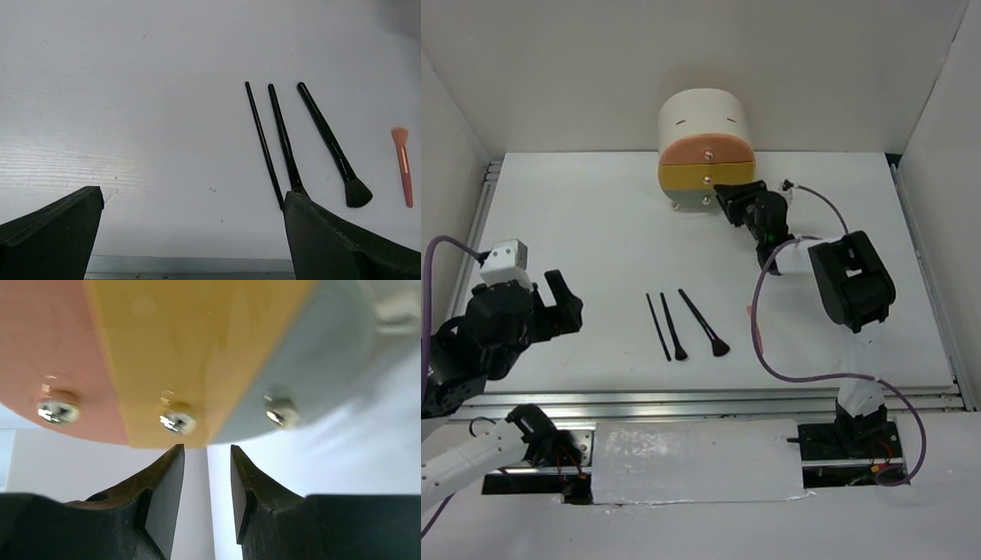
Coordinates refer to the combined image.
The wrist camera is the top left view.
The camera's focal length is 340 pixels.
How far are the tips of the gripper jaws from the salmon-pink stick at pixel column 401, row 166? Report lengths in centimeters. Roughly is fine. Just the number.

45

